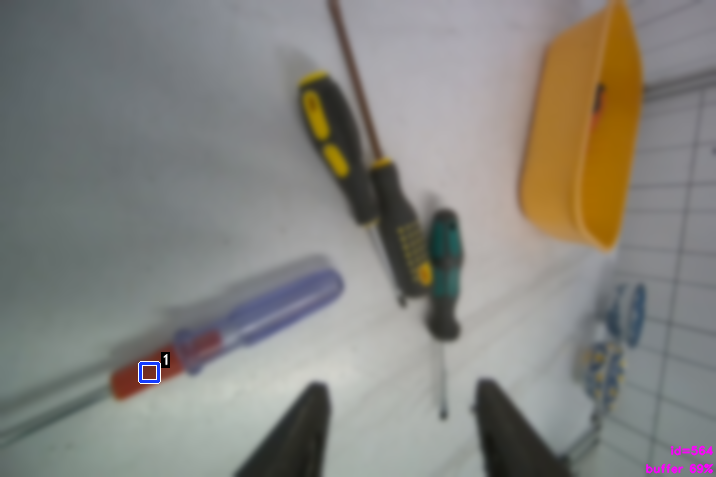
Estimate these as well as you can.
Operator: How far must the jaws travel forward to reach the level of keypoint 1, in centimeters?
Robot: Roughly 1.4 centimetres.
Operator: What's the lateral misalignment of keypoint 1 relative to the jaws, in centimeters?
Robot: Roughly 10.2 centimetres left for keypoint 1.
